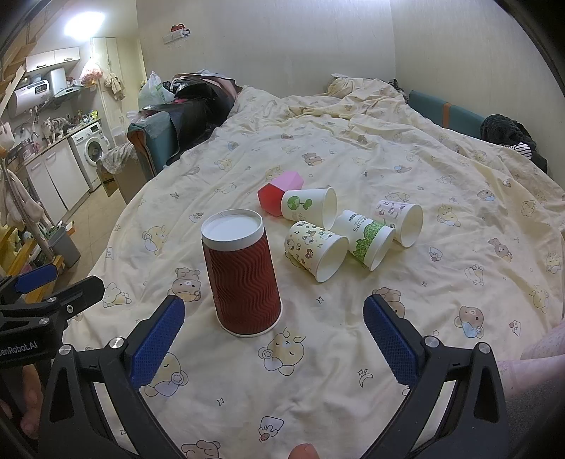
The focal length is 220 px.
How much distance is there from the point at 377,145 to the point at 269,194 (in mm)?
432

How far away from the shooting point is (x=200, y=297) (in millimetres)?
284

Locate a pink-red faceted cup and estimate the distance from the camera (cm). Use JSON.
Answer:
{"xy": [279, 192], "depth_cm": 38.0}

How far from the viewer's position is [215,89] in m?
1.010

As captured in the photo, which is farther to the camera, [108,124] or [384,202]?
[108,124]

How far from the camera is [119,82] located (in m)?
1.819

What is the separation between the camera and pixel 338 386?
0.174 meters

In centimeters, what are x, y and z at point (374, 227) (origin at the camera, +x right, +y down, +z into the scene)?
(13.8, -1.0, 27.5)

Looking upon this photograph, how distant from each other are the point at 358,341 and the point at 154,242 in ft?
1.213

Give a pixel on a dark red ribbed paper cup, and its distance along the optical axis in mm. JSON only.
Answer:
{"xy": [242, 275], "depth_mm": 192}

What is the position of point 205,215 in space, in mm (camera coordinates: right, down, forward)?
(-138, -38, 423)

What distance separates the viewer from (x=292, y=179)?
419 mm

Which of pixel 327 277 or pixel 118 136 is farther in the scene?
pixel 118 136

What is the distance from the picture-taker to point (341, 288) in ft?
0.913

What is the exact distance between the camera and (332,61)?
118.9 cm

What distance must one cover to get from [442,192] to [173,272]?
0.590 metres

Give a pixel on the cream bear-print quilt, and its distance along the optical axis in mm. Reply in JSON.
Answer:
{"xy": [441, 177], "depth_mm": 446}

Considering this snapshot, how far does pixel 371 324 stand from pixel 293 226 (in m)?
0.217

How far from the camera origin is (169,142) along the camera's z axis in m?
0.626

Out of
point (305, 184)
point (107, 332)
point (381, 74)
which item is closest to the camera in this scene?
point (107, 332)
